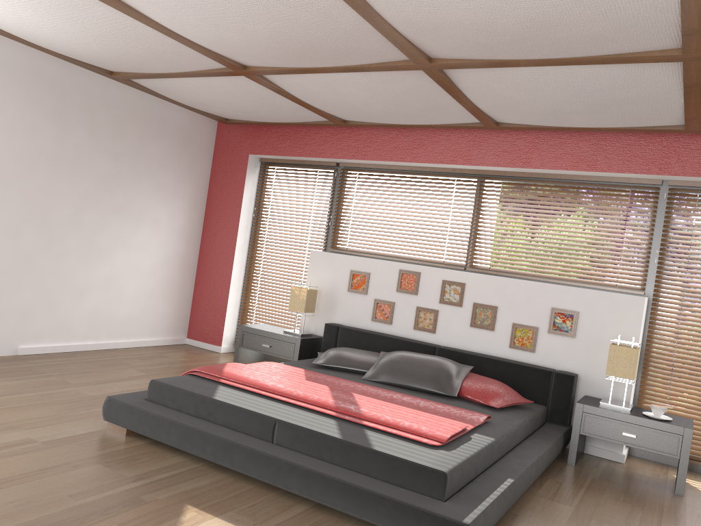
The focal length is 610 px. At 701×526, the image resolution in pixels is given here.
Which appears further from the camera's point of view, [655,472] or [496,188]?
[496,188]

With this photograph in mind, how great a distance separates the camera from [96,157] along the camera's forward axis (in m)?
5.36

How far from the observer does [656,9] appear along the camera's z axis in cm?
249

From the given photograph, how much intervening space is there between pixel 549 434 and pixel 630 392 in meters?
0.76

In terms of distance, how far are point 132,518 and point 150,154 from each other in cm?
414

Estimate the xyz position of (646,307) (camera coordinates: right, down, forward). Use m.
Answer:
(2.24, 0.33, 4.59)

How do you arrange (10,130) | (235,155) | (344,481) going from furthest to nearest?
(235,155) → (10,130) → (344,481)

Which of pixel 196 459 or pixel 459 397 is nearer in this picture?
pixel 196 459

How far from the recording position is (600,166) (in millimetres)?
4661

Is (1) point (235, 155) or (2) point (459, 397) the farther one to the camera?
(1) point (235, 155)

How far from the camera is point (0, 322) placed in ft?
15.8

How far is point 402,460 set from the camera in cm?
273

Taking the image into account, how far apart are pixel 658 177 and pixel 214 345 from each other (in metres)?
4.44

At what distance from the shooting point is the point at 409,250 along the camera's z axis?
18.3ft

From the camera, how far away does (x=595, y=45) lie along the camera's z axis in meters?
2.93

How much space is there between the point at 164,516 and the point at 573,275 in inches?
142

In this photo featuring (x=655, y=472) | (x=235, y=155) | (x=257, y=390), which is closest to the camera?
(x=257, y=390)

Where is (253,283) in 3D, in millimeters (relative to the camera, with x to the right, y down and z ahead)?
(-1027, 214, 6438)

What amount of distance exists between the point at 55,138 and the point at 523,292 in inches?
158

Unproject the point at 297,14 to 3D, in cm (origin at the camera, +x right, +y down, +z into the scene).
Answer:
(-27, -124, 304)

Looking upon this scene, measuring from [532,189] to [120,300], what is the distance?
3.90m

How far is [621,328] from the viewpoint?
4.42 metres

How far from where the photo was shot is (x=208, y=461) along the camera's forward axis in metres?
3.20
